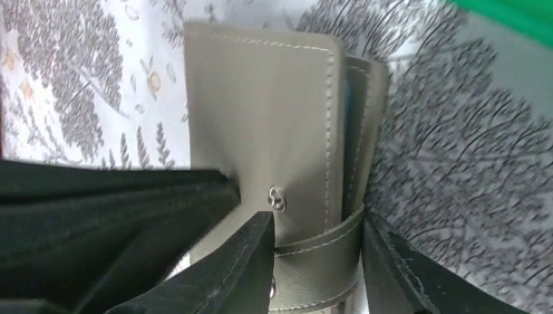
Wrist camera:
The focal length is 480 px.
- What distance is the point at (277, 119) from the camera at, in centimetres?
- It's roughly 14.7 centimetres from the lens.
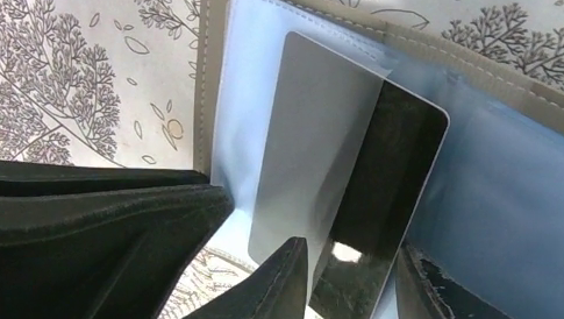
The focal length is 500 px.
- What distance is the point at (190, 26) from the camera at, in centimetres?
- It's roughly 17.5 centimetres from the lens.
